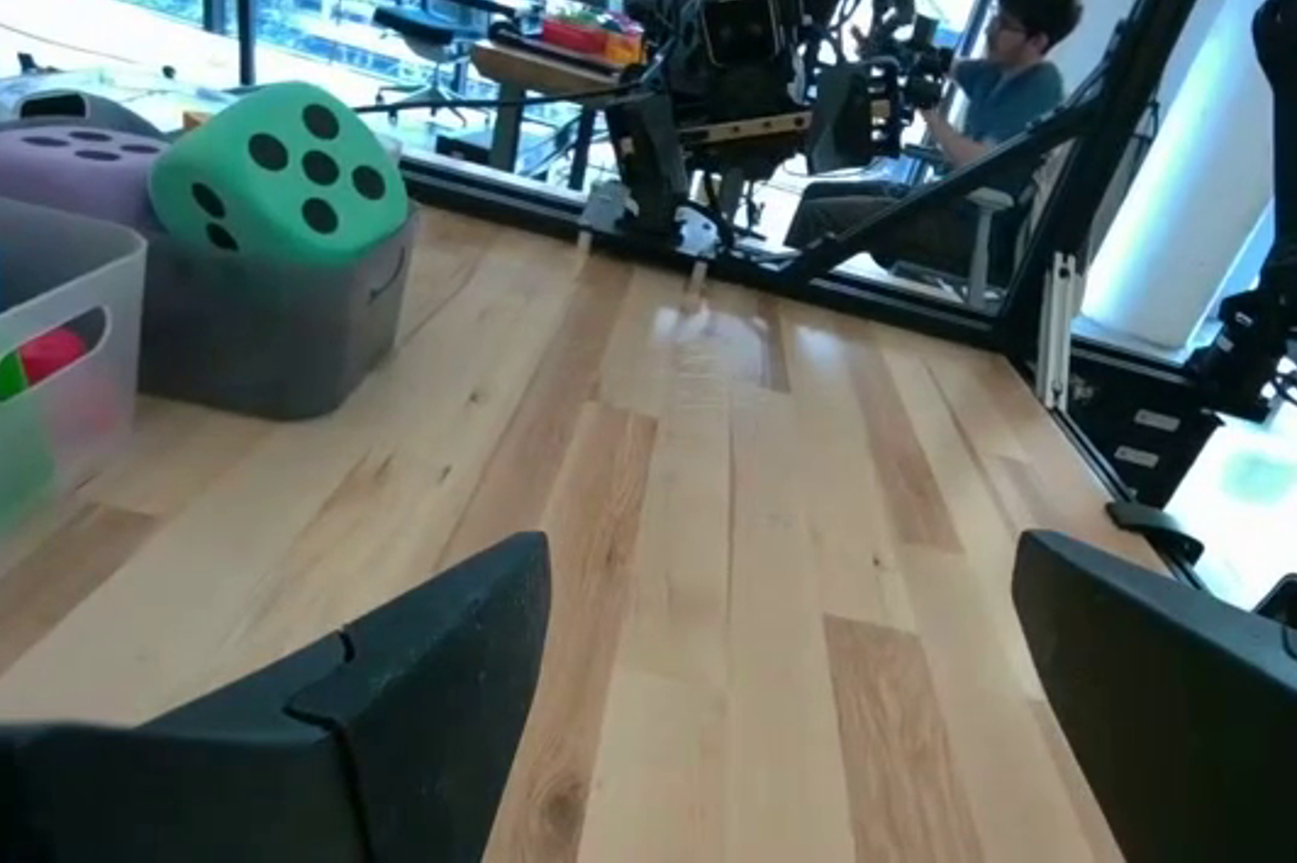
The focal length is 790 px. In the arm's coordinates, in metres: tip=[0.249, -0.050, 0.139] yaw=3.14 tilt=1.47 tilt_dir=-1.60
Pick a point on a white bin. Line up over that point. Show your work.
White bin: at (28, 444)
Spot straight below the gripper: below the image
Offset right in the image: about -0.231 m
Offset up in the image: about 0.153 m
Image right, in the arm's axes = (cos(yaw), sin(yaw)) = (cos(3.14), sin(3.14)) = (-1.000, 0.002)
Image up, in the arm's axes = (-sin(yaw), cos(yaw)) = (-0.002, -1.000)
Move = offset right * image right + offset up * image up = -0.231 * (-1.000, 0.002) + 0.153 * (-0.002, -1.000) = (0.231, -0.153) m
Goal = tip + move = (0.249, -0.050) + (0.231, -0.153) = (0.480, -0.203) m
Distance to move = sqrt(0.231^2 + (-0.153)^2) = 0.277 m
Lined up already (within 0.02 m)? 0.277 >= 0.02, so no
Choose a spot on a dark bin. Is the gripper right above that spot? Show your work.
Dark bin: at (266, 340)
Spot straight below the gripper: below the image
Offset right in the image: about -0.190 m
Offset up in the image: about 0.233 m
Image right, in the arm's axes = (cos(yaw), sin(yaw)) = (cos(3.14), sin(3.14)) = (-1.000, 0.002)
Image up, in the arm's axes = (-sin(yaw), cos(yaw)) = (-0.002, -1.000)
Move = offset right * image right + offset up * image up = -0.190 * (-1.000, 0.002) + 0.233 * (-0.002, -1.000) = (0.190, -0.233) m
Goal = tip + move = (0.249, -0.050) + (0.190, -0.233) = (0.439, -0.283) m
Distance to move = sqrt(0.190^2 + (-0.233)^2) = 0.301 m
Lined up (within 0.02 m)? 0.301 >= 0.02, so no
